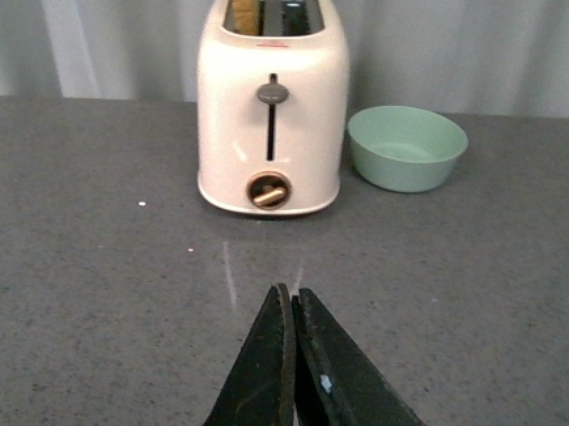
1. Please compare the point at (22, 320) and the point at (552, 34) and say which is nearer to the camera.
The point at (22, 320).
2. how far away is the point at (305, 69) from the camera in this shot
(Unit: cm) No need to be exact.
Approximately 40 cm.
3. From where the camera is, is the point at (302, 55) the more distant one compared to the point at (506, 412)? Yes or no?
Yes.
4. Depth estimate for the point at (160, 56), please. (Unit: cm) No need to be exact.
Approximately 68 cm.
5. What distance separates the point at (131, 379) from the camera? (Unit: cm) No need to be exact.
Approximately 34 cm.
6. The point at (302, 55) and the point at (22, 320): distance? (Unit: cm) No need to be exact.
Approximately 29 cm.
